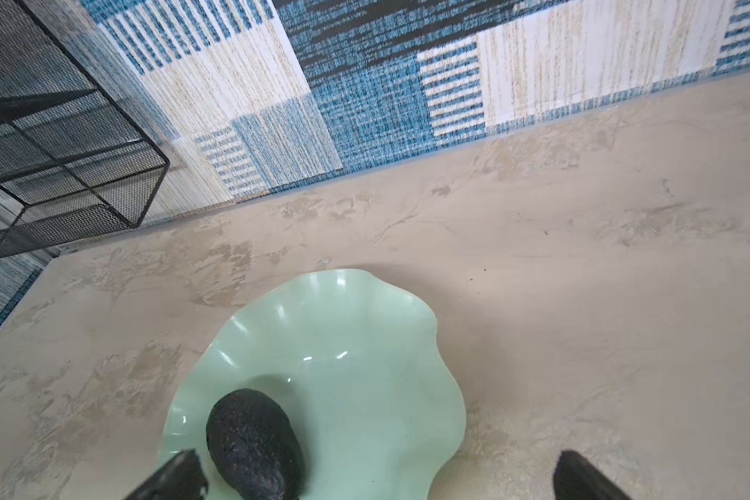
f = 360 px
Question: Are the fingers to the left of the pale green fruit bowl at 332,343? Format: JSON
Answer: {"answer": false}

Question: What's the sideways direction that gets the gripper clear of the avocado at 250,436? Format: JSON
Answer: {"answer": "right"}

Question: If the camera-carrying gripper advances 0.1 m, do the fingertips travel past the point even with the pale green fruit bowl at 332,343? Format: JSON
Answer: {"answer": false}

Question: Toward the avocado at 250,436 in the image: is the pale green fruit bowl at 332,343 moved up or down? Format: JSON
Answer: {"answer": "down"}

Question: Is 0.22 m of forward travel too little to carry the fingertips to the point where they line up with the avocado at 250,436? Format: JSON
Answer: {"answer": false}

